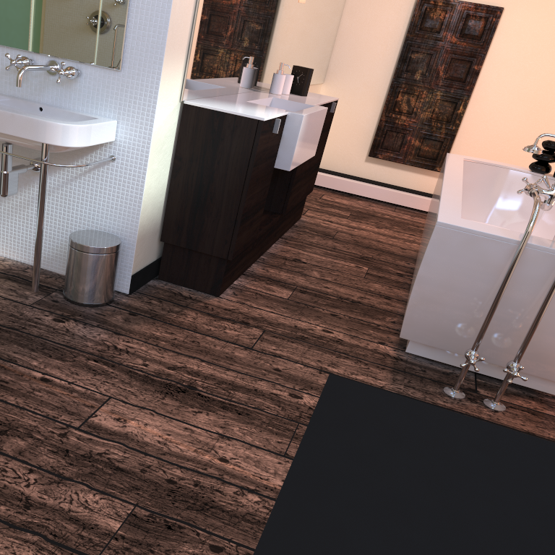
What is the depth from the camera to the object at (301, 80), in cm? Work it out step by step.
Edges: (303, 66), (297, 95)
Real size parallel to the image plane ~ 17.8 cm
Size in the image = sqrt((303 - 297)**2 + (95 - 66)**2) = 30 px
Focal length ~ 640 px
Distance from the camera = focal length * real size / size in the image = 640 * 17.8 / 30 = 379.7 cm
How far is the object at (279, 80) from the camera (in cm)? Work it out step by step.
Edges: (283, 62), (276, 94)
Real size parallel to the image plane ~ 19.0 cm
Size in the image = sqrt((283 - 276)**2 + (94 - 62)**2) = 33 px
Distance from the camera = focal length * real size / size in the image = 640 * 19.0 / 33 = 368.5 cm
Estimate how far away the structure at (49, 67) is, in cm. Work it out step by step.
Edges: (5, 67), (78, 75)
Real size parallel to the image plane ~ 28.4 cm
Size in the image = sqrt((78 - 5)**2 + (75 - 67)**2) = 73 px
Distance from the camera = focal length * real size / size in the image = 640 * 28.4 / 73 = 249.0 cm
